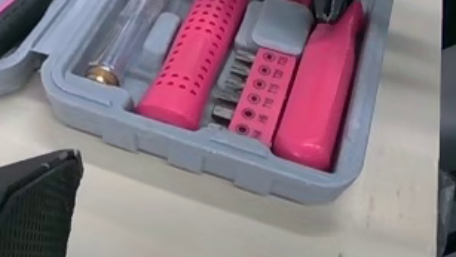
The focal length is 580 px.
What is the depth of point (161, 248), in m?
0.194
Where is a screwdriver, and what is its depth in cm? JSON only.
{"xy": [147, 3], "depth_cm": 24.6}
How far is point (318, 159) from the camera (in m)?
0.202
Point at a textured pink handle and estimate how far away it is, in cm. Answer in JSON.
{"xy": [177, 97], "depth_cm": 21.0}
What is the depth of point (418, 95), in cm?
25.7
